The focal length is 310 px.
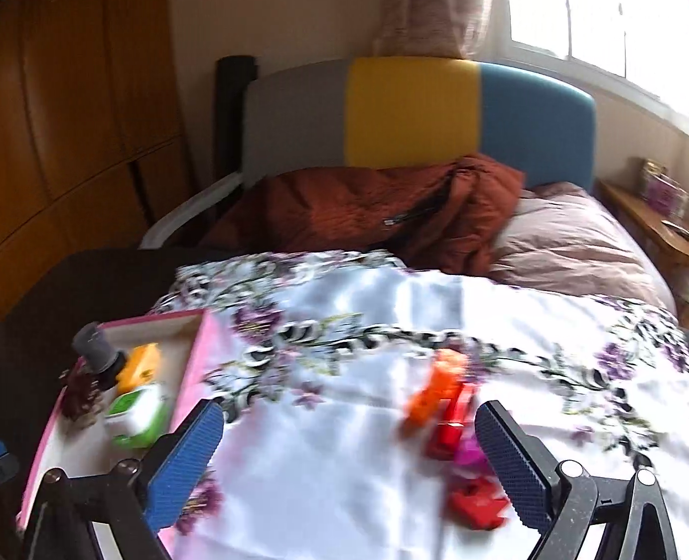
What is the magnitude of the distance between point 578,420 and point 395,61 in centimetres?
95.7

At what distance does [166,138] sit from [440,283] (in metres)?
1.383

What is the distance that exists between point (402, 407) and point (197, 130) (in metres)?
1.528

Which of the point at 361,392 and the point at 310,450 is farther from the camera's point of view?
the point at 361,392

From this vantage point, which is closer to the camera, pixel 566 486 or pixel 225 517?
pixel 566 486

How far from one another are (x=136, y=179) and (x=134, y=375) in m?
1.150

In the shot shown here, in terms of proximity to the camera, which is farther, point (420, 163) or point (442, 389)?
point (420, 163)

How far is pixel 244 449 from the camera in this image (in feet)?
0.722

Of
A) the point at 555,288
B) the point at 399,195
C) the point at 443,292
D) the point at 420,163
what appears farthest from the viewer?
the point at 420,163

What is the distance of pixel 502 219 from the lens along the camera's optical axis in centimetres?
56.3

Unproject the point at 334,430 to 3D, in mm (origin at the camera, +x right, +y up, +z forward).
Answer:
(-9, -124, 233)

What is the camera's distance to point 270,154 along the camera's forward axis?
37.19 inches

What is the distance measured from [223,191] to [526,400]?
0.983 metres

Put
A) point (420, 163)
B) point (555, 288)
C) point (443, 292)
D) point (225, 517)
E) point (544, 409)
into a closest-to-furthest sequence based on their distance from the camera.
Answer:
1. point (225, 517)
2. point (544, 409)
3. point (443, 292)
4. point (555, 288)
5. point (420, 163)

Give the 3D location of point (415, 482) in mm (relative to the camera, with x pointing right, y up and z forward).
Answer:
(54, -152, 193)

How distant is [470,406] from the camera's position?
0.755 ft

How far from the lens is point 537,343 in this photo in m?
0.296

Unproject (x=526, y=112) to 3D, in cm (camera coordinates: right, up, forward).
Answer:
(50.1, 48.8, 66.3)

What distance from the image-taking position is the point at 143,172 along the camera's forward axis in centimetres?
105.6

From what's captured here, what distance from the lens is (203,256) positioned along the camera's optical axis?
1.646 ft

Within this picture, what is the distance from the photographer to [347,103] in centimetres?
81.1

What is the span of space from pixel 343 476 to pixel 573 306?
36.4 cm

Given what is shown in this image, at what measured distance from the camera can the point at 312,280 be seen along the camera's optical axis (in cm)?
40.9
